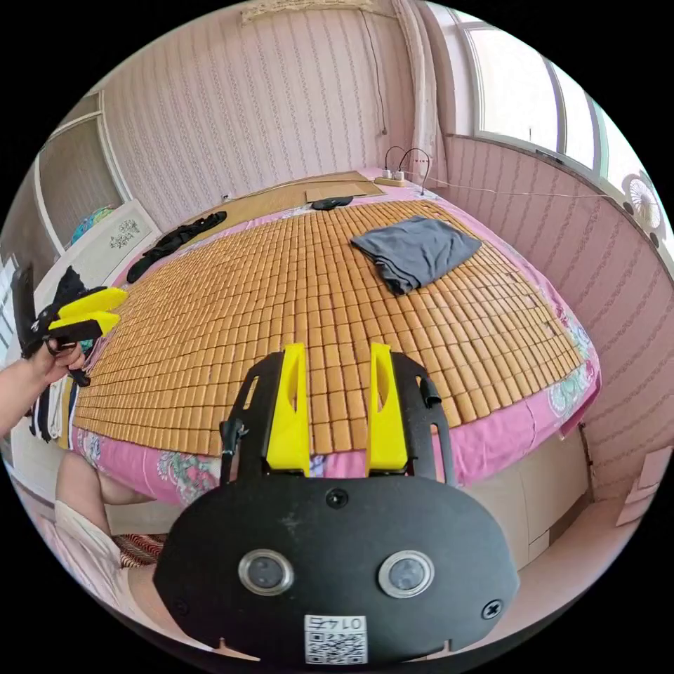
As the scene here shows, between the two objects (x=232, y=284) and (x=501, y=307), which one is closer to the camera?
(x=501, y=307)

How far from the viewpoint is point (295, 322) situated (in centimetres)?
34.2

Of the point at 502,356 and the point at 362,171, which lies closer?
the point at 502,356

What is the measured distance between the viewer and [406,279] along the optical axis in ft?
1.140

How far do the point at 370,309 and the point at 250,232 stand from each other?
0.627 m

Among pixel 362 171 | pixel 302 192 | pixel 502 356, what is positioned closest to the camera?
pixel 502 356

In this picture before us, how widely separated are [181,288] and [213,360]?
0.395m

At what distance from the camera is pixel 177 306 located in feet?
1.487

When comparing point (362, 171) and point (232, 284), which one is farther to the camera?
point (362, 171)

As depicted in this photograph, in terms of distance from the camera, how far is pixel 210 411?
0.862 ft

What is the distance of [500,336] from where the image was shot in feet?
0.873

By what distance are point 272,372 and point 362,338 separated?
0.733 ft

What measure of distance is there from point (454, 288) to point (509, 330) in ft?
0.439

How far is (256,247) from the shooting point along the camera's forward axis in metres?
0.559

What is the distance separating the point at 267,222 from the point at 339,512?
0.907 meters

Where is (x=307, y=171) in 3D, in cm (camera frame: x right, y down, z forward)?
(-24.4, -140.6, 122.6)

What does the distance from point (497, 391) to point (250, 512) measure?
309mm

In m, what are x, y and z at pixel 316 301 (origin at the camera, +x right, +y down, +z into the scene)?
(-0.039, -0.081, 0.363)

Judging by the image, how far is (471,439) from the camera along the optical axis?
19.6 cm

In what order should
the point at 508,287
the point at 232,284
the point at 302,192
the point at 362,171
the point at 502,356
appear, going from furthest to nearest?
the point at 362,171
the point at 302,192
the point at 232,284
the point at 508,287
the point at 502,356

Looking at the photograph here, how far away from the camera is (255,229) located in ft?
2.173

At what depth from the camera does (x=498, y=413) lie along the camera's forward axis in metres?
0.203

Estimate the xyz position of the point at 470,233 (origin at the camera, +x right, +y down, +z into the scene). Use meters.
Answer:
(0.426, -0.354, 0.482)
